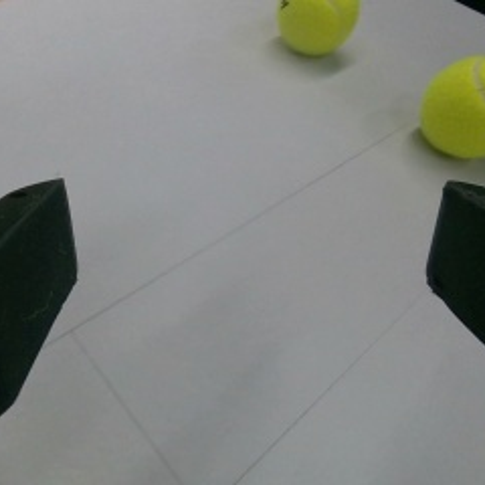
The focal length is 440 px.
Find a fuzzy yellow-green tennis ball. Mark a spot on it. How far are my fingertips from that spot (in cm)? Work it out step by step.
Where the fingertips would meet: pixel (243, 223), depth ~ 10.8 cm
Fuzzy yellow-green tennis ball: pixel (477, 95), depth ~ 26.9 cm
Forward = object depth - fingertip depth = 26.9 - 10.8 = 16.1 cm
Right of the fingertips ~ 15.2 cm
Down from the fingertips ~ -8.6 cm
Total distance = sqrt(forward**2 + right**2 + down**2) = sqrt(16.1**2 + 15.2**2 + (-8.6)**2) = 23.8 cm
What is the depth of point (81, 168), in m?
0.255
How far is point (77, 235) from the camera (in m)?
0.225
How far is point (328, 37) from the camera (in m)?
0.347
